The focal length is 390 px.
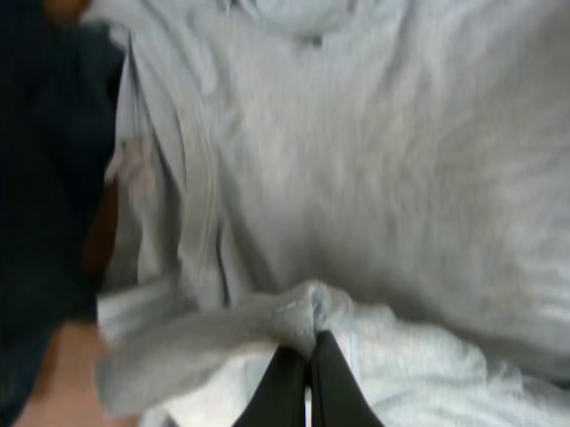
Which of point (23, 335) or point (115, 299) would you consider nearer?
point (23, 335)

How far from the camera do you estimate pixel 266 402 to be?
0.202 feet

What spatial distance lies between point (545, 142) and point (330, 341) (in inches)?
9.52

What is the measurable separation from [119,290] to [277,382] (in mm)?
186

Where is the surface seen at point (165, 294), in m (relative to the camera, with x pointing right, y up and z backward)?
(-0.069, -0.048, -0.231)

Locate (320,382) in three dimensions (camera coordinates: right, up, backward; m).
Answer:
(0.006, -0.030, -0.067)

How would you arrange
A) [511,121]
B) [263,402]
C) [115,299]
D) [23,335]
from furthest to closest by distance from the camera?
[511,121]
[115,299]
[23,335]
[263,402]

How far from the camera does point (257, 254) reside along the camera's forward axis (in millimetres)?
237

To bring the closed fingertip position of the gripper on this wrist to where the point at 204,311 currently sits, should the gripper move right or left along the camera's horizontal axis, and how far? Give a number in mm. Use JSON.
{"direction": "left", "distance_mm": 52}

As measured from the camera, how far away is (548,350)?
23.7 cm

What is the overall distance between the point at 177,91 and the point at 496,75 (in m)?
0.21

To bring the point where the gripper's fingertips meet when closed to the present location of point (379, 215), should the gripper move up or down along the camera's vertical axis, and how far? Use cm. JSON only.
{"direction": "up", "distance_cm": 3.3}

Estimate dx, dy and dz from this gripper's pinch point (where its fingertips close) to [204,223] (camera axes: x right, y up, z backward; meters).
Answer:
(-0.054, 0.028, -0.142)

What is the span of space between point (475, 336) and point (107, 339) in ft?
0.73

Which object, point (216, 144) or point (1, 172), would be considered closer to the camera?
point (1, 172)

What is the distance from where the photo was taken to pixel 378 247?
9.39 inches

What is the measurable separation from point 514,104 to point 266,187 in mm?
174

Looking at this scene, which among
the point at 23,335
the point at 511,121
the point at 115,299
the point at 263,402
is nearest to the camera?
the point at 263,402

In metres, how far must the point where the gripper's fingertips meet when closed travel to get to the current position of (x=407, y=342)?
0.15

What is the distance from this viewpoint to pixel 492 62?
0.812 ft

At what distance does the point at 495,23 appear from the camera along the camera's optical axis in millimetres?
249

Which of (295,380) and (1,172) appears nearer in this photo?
(295,380)

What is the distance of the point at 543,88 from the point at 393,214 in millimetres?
136

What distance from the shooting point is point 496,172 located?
0.797ft

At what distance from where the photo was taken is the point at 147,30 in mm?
244

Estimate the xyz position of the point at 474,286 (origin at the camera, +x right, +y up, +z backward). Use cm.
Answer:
(12.1, -4.7, -23.8)

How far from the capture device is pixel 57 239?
19.9cm
